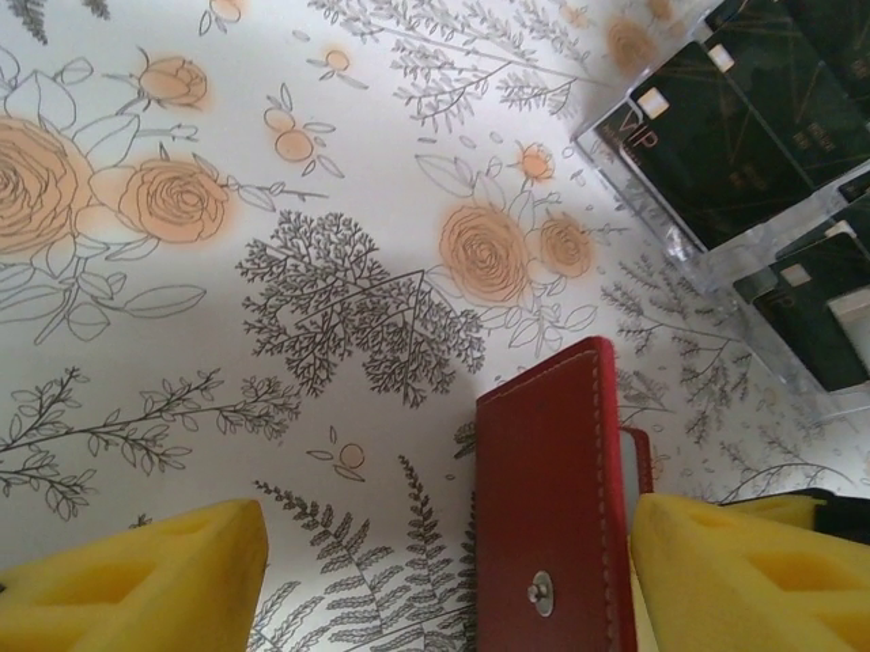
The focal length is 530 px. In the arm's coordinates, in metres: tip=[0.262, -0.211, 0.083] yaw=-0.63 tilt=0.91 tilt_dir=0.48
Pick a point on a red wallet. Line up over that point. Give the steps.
Red wallet: at (551, 495)
Spot straight below the gripper: (330, 517)
Offset right in the image ≈ 0.036 m
Offset up in the image ≈ 0.004 m
Image right, in the arm's axes = (cos(yaw), sin(yaw)) = (cos(-0.63), sin(-0.63)) = (0.808, -0.589)
Image up, in the arm's axes = (-sin(yaw), cos(yaw)) = (0.589, 0.808)
Move = offset right × image right + offset up × image up = 0.036 × (0.808, -0.589) + 0.004 × (0.589, 0.808) = (0.031, -0.018) m
New position = tip + move = (0.262, -0.211) + (0.031, -0.018) = (0.293, -0.229) m
Distance to move = √(0.031² + (-0.018)²) = 0.036 m
Lined up to begin with (within 0.02 m)? 0.036 ≥ 0.02, so no
